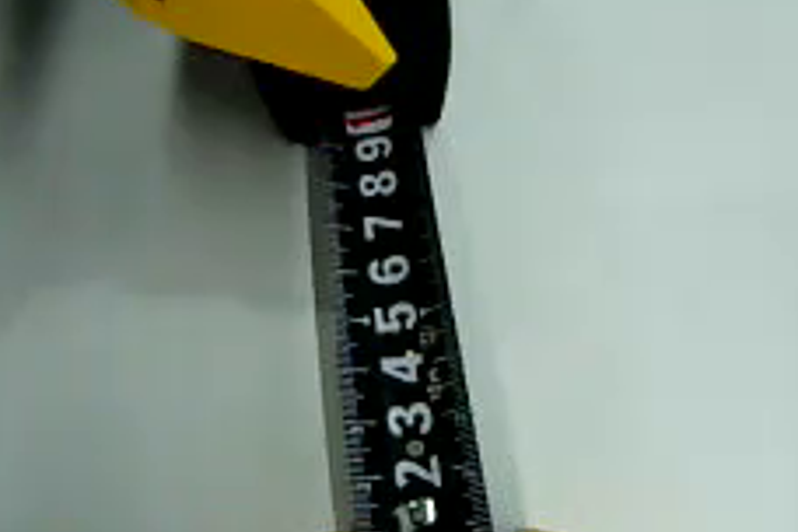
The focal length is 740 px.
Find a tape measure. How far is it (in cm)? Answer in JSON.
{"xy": [421, 530], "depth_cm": 10.5}
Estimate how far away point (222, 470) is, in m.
0.137
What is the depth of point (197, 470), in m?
0.137
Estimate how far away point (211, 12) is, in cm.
12.5
